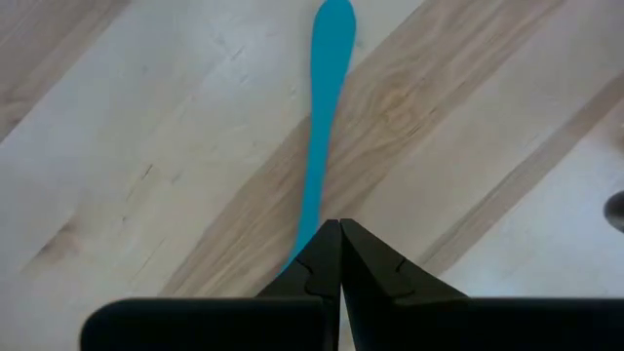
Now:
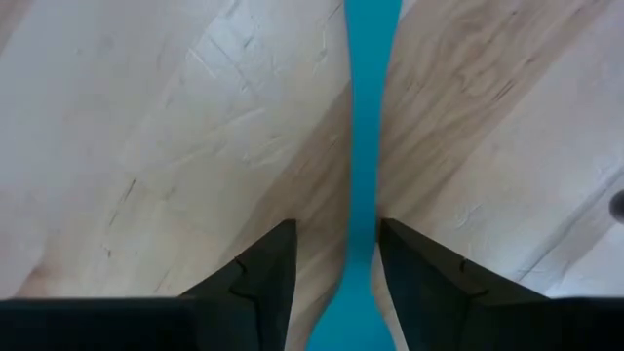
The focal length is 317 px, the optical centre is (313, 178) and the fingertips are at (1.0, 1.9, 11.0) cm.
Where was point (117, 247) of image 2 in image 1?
[131, 214]
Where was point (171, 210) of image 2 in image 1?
[175, 189]
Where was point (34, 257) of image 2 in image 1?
[65, 218]
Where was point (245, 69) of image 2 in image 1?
[239, 97]
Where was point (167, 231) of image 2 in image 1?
[169, 205]
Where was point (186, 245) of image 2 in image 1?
[182, 217]
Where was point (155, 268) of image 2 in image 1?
[156, 233]
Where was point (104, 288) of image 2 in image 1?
[116, 245]
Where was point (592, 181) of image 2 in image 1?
[476, 196]
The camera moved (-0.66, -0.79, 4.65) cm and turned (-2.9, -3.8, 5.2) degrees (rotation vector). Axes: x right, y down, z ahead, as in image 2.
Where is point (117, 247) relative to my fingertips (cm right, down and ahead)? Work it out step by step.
Same point in image 1: (131, 214)
Lens distortion: small
With the camera's turn undone = (131, 214) rotated by (2.9, 3.8, -5.2) degrees = (162, 212)
Parallax in x = 162 - 117 = 45 px
Pixels from centre = 162 - 313 = -151 px
Depth = (focal length * move right - pixels from centre * move ahead) / parallax = (317 * (-0.66) - (-151) * 4.65) / 45 = (-209.22 - (-702.15)) / 45 = 492.93 / 45 = 11.0 cm
Right of the camera = (x - centre x) * depth / focal length = (117 - 313) * 11.0 / 317 = -6.8 cm
Down from the camera = (y - centre y) * depth / focal length = (247 - 178) * 11.0 / 317 = 2.4 cm
From the fingertips = (right, down, depth) - fingertips = (-6.8, 2.4, 11.0) - (1.0, 1.9, 11.0) = (-7.8, 0.5, 0.0) cm
Between the fingers? no
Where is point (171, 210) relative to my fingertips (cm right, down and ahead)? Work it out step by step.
Same point in image 1: (175, 189)
Lens distortion: small
With the camera's turn undone = (175, 189) rotated by (2.9, 3.8, -5.2) degrees = (200, 184)
Parallax in x = 200 - 171 = 29 px
Pixels from centre = 200 - 313 = -113 px
Depth = (focal length * move right - pixels from centre * move ahead) / parallax = (317 * (-0.66) - (-113) * 4.65) / 29 = (-209.22 - (-525.45)) / 29 = 316.23 / 29 = 10.9 cm
Right of the camera = (x - centre x) * depth / focal length = (171 - 313) * 10.9 / 317 = -4.9 cm
Down from the camera = (y - centre y) * depth / focal length = (210 - 178) * 10.9 / 317 = 1.1 cm
From the fingertips = (right, down, depth) - fingertips = (-4.9, 1.1, 10.9) - (1.0, 1.9, 11.0) = (-5.9, -0.8, -0.1) cm
Between the fingers? no
